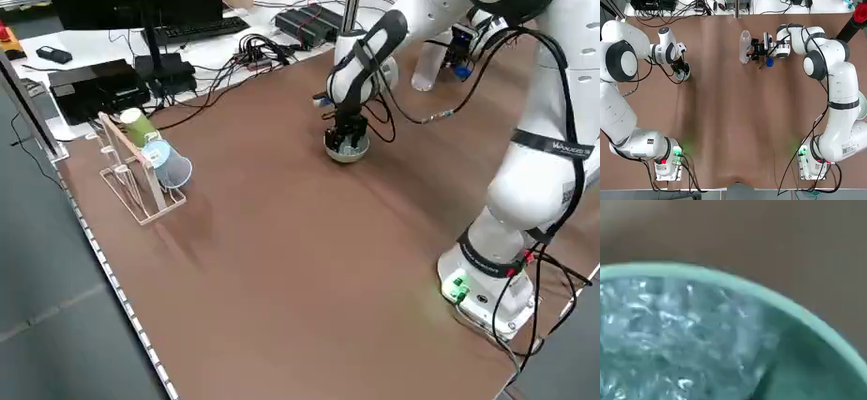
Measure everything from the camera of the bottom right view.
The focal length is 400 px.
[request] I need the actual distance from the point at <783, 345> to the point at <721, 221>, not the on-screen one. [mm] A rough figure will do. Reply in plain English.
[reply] ~49 millimeters
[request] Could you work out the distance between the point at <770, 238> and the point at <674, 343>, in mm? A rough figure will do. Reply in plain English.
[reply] Roughly 52 millimeters.
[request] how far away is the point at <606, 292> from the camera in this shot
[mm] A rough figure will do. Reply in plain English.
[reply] Looks like 128 millimeters.
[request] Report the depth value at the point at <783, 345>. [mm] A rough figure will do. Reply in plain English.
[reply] Depth: 138 millimeters.
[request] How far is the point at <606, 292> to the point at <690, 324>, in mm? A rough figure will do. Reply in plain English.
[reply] It comes to 30 millimeters.
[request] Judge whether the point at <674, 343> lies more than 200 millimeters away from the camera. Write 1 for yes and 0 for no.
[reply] 0
